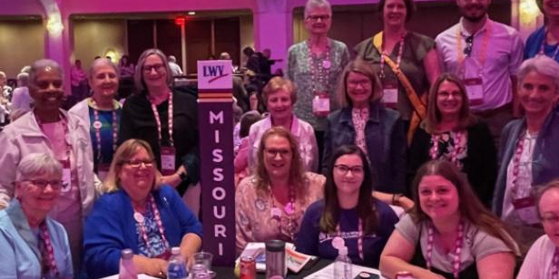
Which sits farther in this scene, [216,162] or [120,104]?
[120,104]

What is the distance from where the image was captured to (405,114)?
3586 millimetres

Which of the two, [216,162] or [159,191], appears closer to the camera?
[216,162]

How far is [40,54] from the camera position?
16783 millimetres

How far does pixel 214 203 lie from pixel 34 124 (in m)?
1.22

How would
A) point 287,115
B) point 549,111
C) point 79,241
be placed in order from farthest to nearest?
point 287,115 > point 79,241 > point 549,111

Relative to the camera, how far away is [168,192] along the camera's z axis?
2952mm

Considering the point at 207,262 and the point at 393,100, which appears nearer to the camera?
the point at 207,262

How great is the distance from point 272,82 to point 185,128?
59 centimetres

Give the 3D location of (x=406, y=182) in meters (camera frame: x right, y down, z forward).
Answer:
(0.73, 0.25, 3.32)

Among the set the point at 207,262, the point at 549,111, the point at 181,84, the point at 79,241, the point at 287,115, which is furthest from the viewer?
the point at 181,84

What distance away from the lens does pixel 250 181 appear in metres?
3.11

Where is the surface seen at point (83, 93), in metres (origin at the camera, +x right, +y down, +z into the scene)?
(-4.84, -1.13, 14.49)

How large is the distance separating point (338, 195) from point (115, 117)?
1513 mm

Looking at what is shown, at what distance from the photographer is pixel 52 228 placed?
246 cm

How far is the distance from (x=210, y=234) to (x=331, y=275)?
52 cm

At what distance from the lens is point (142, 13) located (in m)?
14.4

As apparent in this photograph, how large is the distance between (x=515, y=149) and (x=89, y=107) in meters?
2.36

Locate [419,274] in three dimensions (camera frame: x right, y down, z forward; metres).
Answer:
(0.53, 0.51, 2.19)

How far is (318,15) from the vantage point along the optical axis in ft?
12.3

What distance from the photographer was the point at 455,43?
3.48 metres

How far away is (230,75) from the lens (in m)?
2.11

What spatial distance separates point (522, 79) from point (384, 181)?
1.02 m
